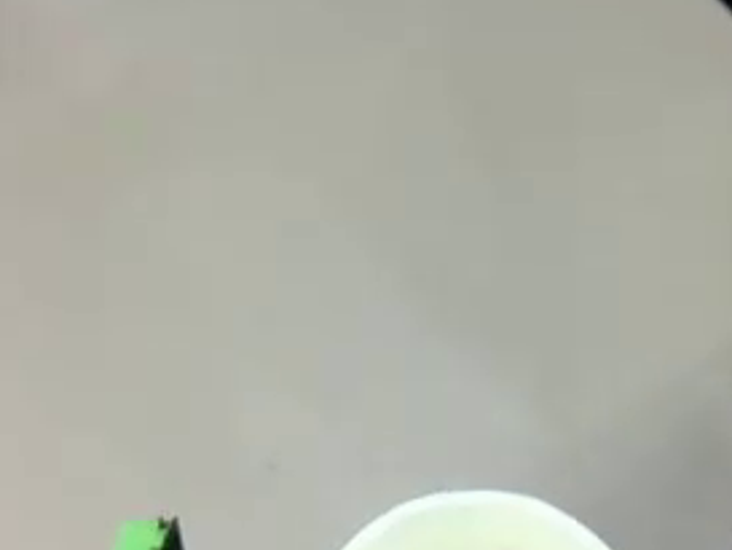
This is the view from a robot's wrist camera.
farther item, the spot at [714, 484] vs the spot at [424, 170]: The spot at [424, 170]
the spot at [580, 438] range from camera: 40.0 cm
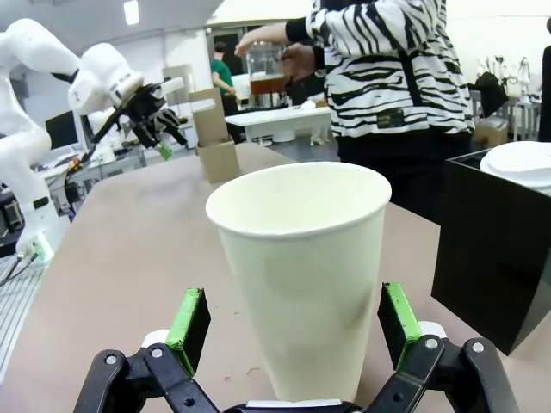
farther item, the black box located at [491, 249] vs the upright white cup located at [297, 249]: The black box
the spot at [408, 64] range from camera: 50.0 cm
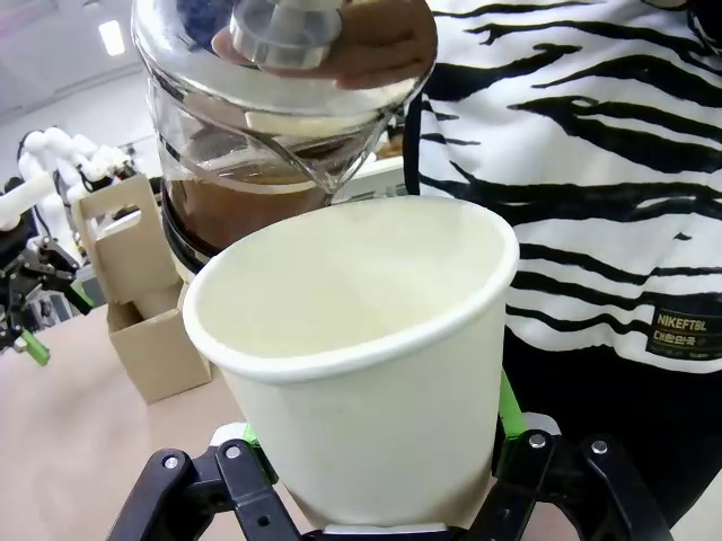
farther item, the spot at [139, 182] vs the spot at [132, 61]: The spot at [132, 61]
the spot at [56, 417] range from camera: 37.9 cm
